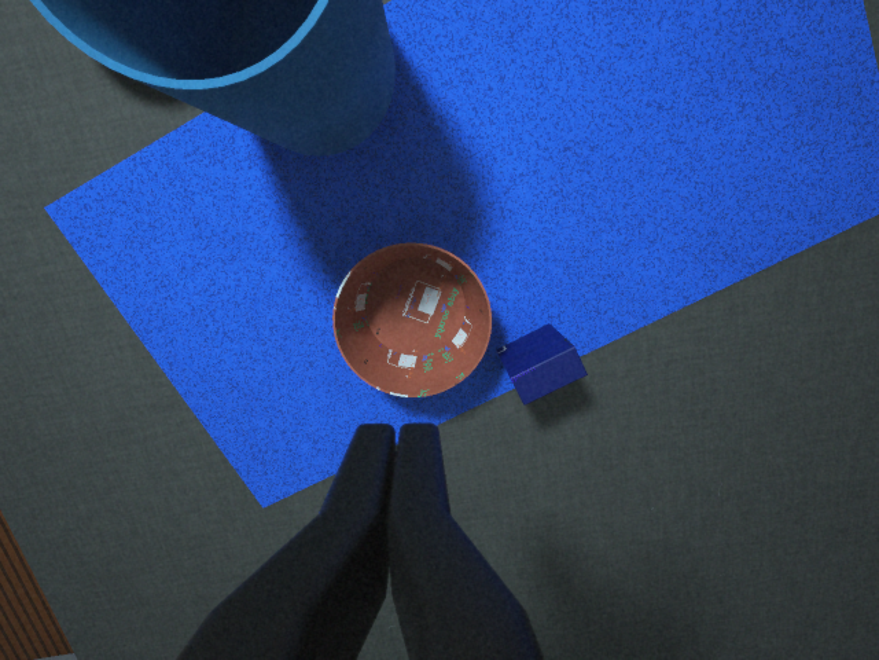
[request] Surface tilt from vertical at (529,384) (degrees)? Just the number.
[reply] 90
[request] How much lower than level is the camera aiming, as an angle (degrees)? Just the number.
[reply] 75
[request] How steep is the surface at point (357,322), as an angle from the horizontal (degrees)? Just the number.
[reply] 74
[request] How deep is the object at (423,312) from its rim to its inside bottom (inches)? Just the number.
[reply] 2
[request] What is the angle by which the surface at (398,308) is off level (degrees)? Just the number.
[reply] 0
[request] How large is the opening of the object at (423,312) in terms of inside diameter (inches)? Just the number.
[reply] 4
